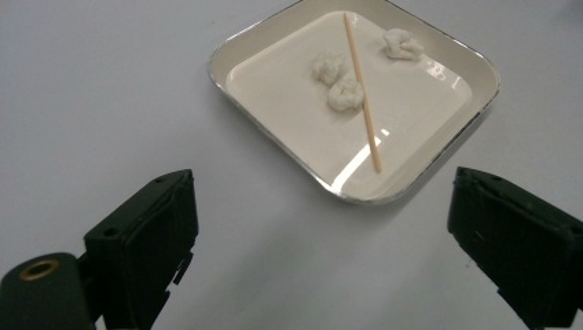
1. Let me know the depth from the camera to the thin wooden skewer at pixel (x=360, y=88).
0.190 metres
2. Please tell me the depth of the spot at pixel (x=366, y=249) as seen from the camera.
0.153 metres
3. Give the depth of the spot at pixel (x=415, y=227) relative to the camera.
0.160 metres
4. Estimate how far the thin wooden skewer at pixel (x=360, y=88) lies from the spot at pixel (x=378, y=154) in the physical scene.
0.044 metres
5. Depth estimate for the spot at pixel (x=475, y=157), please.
0.183 metres
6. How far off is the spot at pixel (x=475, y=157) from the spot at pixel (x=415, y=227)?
0.064 metres
